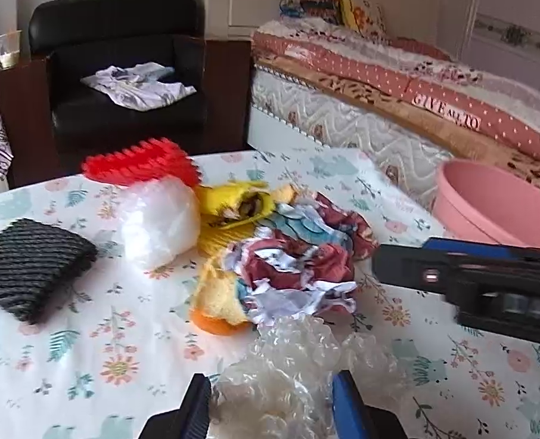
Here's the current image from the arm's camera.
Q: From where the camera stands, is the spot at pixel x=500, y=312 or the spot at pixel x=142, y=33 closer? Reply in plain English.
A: The spot at pixel x=500, y=312 is the nearer one.
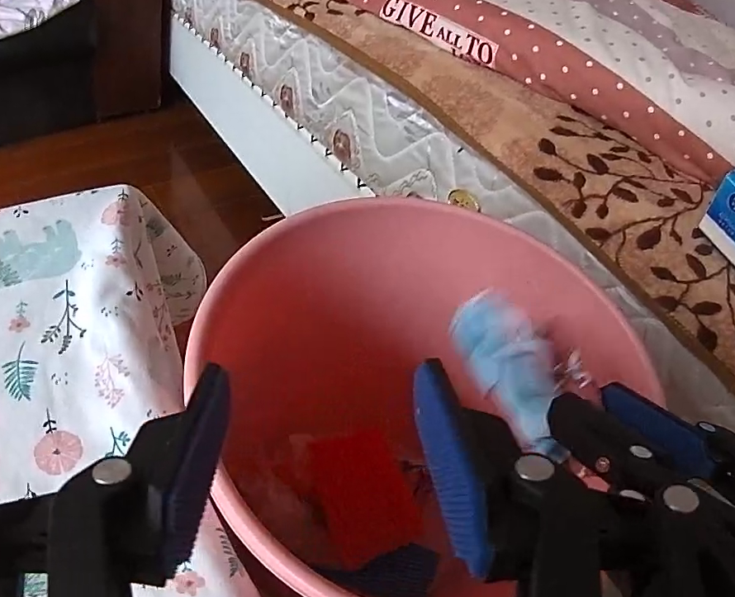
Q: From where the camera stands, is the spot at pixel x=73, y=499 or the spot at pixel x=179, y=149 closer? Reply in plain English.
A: The spot at pixel x=73, y=499 is the nearer one.
